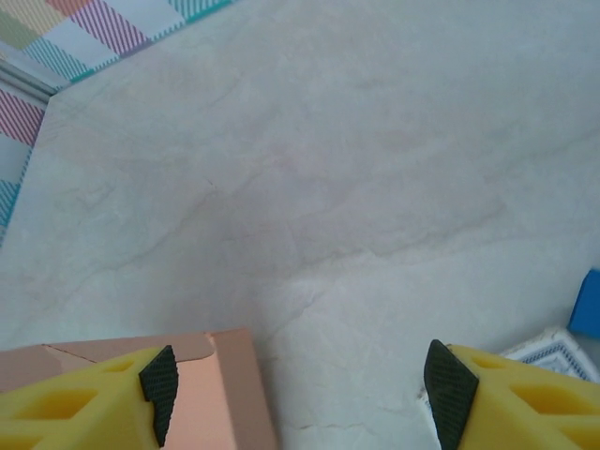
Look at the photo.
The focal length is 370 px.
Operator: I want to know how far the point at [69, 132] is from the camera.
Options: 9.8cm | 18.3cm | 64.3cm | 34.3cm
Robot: 64.3cm
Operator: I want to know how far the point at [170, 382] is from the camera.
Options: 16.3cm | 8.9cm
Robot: 8.9cm
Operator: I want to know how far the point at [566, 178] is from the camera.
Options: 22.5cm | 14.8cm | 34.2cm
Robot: 22.5cm
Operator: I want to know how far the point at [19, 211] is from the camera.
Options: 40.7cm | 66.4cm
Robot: 66.4cm
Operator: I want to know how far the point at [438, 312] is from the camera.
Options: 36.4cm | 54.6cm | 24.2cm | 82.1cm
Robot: 24.2cm
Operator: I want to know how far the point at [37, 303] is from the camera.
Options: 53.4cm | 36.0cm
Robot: 53.4cm
